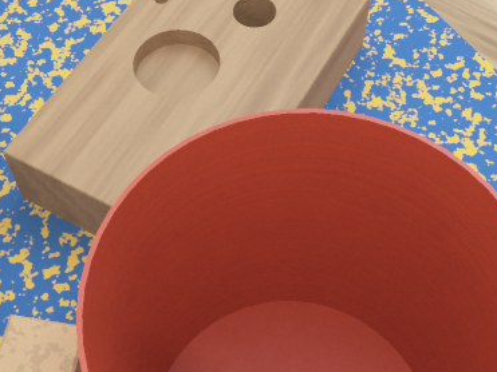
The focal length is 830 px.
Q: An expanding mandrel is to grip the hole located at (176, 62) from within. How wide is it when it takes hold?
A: 3.3 cm.
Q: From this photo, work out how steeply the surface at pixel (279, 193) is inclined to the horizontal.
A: 87 degrees.
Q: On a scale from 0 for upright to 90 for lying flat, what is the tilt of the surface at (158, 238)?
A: 2 degrees.
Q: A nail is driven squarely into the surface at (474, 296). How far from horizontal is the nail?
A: 3 degrees.
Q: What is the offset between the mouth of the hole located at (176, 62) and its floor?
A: 0.8 cm.
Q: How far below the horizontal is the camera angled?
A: 59 degrees.
